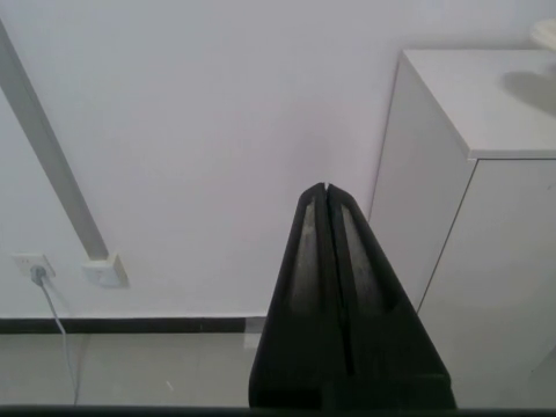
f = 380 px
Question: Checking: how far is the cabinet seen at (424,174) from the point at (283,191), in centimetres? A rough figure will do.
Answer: 34cm

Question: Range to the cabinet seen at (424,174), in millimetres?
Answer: It's about 487mm away.

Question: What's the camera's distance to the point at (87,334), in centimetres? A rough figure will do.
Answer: 114cm, roughly.

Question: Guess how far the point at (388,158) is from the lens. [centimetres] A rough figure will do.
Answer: That's 66cm.

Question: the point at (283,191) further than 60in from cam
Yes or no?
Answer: no

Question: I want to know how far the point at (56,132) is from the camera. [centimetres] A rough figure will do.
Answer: That's 70cm.

